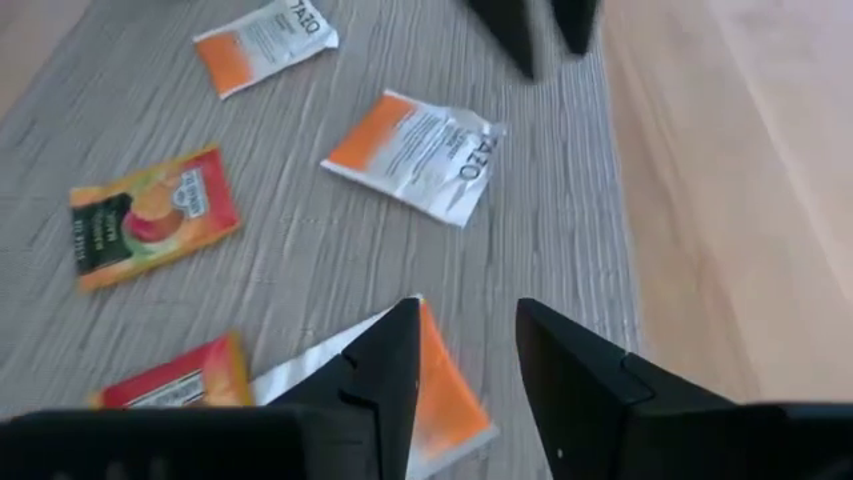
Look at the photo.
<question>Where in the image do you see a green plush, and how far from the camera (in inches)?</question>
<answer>Not in frame.</answer>
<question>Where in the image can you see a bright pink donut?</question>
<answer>Bright pink donut not visible.</answer>
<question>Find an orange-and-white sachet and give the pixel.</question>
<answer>(x=433, y=388)</answer>
